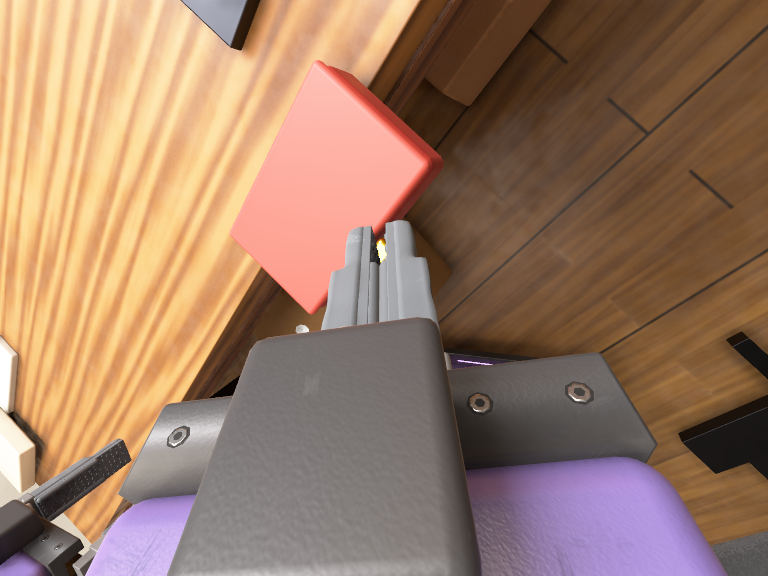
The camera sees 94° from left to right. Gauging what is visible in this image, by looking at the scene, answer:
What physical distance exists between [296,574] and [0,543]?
0.36 m

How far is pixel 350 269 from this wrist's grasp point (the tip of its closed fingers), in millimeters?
36

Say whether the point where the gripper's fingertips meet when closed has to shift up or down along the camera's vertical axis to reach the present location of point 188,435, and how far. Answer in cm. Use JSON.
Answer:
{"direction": "down", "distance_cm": 4.6}

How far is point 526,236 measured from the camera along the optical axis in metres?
1.05

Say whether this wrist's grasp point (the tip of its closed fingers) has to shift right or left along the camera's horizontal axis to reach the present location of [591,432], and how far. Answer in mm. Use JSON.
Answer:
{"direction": "right", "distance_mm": 34}

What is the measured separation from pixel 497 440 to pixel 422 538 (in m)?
0.03

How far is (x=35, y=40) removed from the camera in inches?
19.34

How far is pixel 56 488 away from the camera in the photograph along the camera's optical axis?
1.049ft

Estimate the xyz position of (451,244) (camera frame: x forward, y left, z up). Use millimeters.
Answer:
(1143, -216, 139)

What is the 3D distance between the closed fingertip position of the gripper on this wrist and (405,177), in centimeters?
15.1

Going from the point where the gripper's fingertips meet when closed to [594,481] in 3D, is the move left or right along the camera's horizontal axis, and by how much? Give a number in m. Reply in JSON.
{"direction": "right", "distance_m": 0.031}

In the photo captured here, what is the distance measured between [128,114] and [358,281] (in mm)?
529

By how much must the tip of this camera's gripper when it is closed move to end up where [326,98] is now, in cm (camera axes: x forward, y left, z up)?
(13.5, 4.7, 13.9)

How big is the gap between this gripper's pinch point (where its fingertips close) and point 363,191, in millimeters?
164

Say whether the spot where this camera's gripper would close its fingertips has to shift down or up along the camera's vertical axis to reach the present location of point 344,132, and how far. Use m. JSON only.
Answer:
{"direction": "up", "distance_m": 0.112}

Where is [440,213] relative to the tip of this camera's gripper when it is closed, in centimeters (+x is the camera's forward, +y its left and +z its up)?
(96.6, -17.7, 21.8)

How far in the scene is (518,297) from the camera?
111.5 centimetres

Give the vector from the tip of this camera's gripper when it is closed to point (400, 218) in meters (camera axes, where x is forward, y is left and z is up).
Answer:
(0.191, -0.016, 0.051)

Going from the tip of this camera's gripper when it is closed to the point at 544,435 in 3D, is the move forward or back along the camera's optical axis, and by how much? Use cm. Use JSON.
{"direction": "back", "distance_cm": 9.7}

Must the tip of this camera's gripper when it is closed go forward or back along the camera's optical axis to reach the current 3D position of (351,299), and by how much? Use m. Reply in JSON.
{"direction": "back", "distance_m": 0.045}
